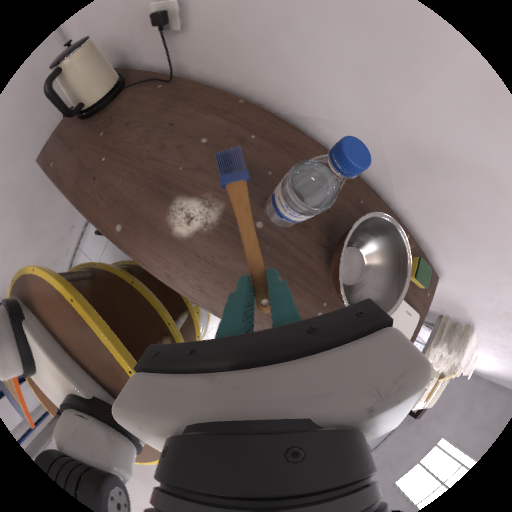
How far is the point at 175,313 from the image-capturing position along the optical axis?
632 millimetres

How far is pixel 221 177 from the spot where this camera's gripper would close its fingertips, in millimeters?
131

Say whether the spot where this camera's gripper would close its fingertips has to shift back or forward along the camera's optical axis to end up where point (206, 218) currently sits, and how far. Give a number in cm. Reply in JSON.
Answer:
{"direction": "forward", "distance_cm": 11.9}

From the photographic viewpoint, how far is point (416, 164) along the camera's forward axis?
0.21m

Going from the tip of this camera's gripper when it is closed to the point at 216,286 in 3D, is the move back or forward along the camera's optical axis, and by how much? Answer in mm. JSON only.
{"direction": "forward", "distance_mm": 122}

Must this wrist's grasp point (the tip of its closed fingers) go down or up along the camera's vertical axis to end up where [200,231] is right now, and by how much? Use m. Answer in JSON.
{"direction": "up", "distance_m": 0.069}

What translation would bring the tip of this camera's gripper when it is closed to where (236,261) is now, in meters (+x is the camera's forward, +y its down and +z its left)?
(0.127, -0.018, 0.038)

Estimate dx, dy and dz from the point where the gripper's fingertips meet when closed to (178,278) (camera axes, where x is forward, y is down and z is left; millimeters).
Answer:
(112, 12, 139)

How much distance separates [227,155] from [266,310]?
19.3 cm

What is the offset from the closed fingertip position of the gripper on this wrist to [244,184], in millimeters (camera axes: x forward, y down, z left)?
(17, -110, 18)

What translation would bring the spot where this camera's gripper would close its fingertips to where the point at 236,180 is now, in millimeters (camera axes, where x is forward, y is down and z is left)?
(17, -116, 27)

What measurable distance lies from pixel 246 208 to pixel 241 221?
0.02m

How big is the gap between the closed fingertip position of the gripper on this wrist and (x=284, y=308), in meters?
0.08

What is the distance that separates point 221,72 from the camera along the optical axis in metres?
0.25

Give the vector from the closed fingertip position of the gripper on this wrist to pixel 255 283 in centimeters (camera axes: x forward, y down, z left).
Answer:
(-0.2, 0.0, 0.5)

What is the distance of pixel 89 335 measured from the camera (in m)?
0.18

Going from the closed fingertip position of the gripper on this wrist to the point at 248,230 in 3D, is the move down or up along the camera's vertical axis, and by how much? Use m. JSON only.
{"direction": "up", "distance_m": 0.054}

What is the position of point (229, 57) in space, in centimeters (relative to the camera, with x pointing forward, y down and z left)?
(20.2, -39.2, 5.2)

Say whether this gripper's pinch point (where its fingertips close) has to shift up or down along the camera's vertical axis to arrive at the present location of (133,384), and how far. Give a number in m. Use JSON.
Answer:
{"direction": "down", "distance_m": 0.023}
